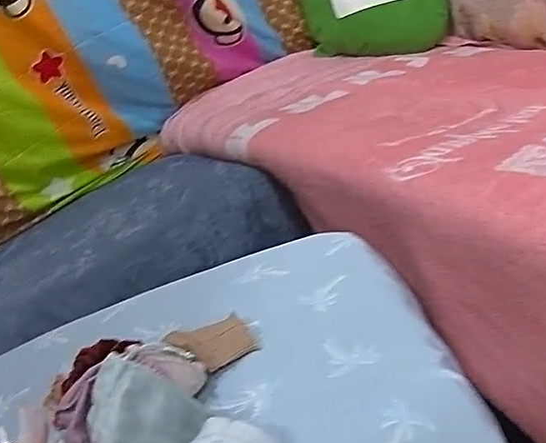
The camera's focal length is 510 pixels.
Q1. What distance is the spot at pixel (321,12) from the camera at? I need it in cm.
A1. It's 121.4 centimeters away.

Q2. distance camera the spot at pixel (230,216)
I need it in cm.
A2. It's about 81.4 centimeters away.

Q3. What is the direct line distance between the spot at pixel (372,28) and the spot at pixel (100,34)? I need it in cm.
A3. Approximately 60.9 centimeters.

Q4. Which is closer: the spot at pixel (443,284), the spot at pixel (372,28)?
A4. The spot at pixel (443,284).

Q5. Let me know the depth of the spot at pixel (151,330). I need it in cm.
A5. I'd estimate 50.0 centimeters.

